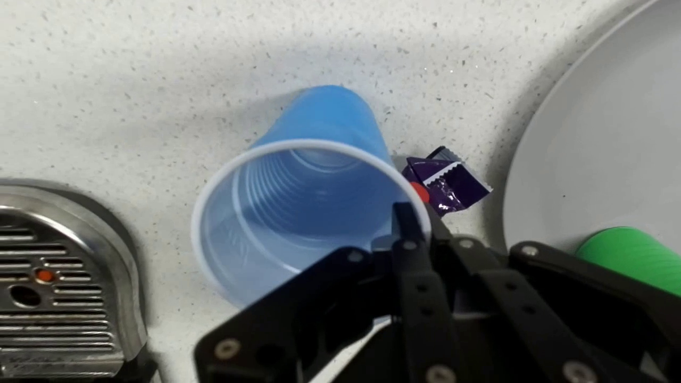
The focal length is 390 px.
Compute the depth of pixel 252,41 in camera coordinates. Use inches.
8.8 in.
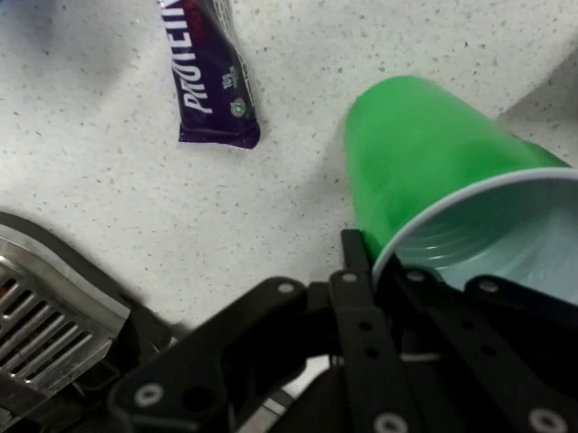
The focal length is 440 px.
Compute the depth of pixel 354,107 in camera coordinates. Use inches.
8.9 in.
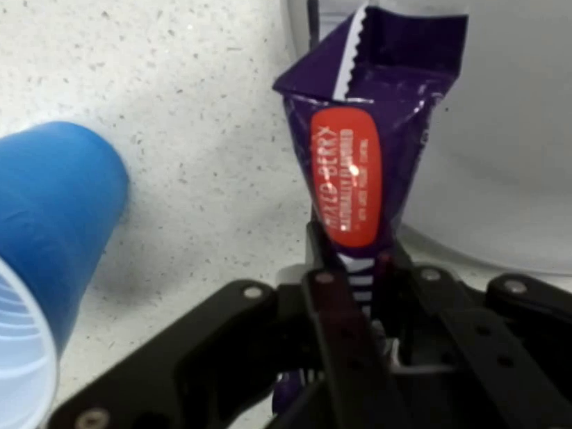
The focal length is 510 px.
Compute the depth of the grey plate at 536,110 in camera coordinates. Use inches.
8.6 in.
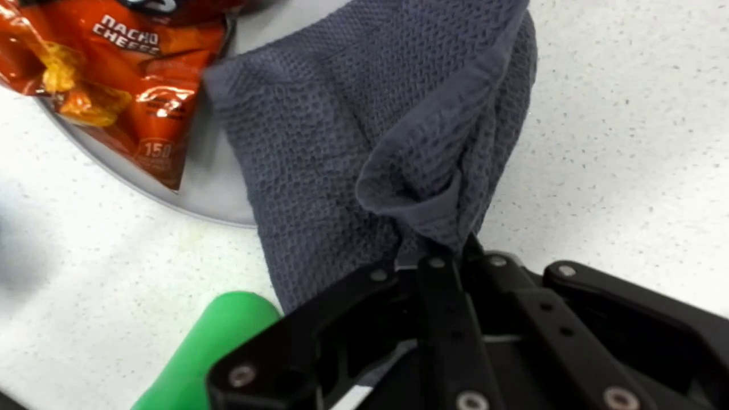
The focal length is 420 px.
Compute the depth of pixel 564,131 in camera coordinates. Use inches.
10.1 in.
